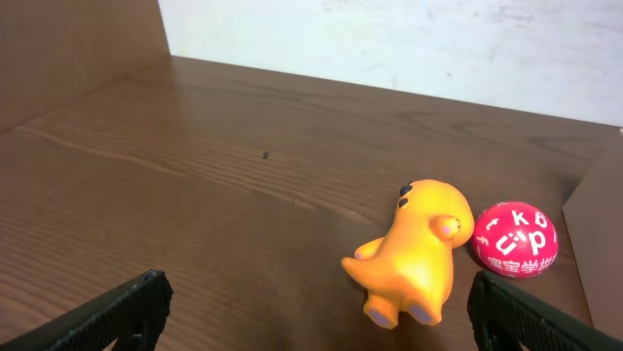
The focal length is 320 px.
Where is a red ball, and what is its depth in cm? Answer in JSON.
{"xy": [516, 240], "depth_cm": 24.5}
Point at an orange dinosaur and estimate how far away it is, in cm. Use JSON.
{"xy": [401, 264], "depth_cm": 21.1}
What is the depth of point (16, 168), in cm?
37.2
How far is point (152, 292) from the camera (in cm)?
8.8
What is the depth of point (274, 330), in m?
0.23
